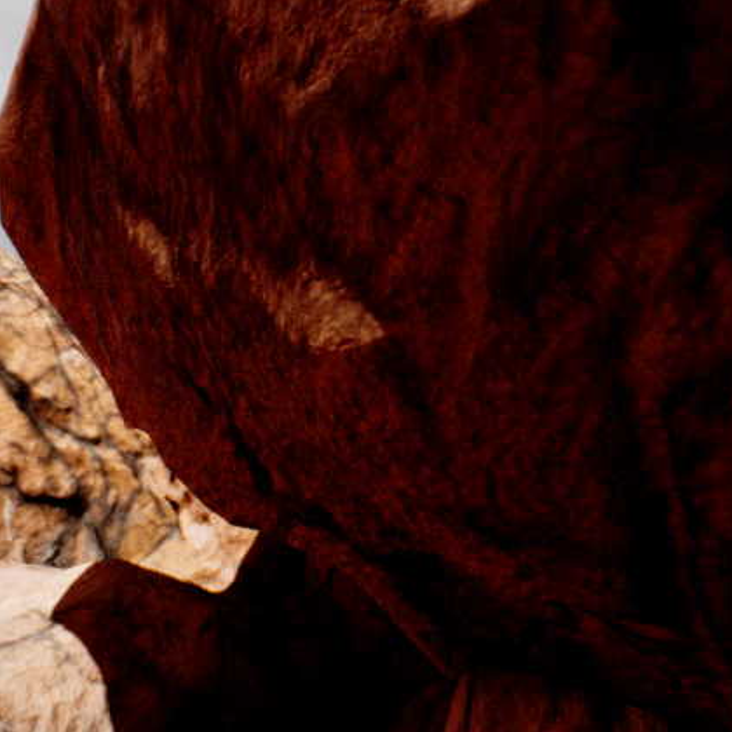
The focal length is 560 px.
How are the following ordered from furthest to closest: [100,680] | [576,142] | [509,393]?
[100,680], [509,393], [576,142]

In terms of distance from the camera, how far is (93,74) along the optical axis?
506 centimetres

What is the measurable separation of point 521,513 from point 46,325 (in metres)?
28.4

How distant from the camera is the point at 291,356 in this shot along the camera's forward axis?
3.78 meters

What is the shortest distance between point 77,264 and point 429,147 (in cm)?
537

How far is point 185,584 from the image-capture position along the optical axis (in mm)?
11569

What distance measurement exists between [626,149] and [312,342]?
205 cm

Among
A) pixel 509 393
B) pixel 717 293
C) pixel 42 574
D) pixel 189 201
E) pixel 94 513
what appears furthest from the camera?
pixel 94 513

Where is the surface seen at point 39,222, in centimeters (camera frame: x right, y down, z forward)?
(-404, -179, 676)

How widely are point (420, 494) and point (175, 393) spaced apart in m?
3.11

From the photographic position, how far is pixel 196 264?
4.45 metres

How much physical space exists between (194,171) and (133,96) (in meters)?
0.96

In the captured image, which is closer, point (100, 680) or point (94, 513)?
point (100, 680)

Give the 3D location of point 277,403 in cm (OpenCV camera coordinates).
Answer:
(-71, 29, 449)

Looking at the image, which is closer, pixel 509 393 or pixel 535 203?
pixel 535 203

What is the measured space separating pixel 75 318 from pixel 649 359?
23.9 feet

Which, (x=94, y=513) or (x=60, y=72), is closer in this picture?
(x=60, y=72)

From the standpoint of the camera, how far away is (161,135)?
447 centimetres

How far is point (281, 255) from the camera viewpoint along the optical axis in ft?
12.2

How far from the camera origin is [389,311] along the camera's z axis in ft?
10.9

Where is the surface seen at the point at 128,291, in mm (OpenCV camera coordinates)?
(-2426, -765, 5623)

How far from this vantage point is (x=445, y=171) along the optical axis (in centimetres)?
286

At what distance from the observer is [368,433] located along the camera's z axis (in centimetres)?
379
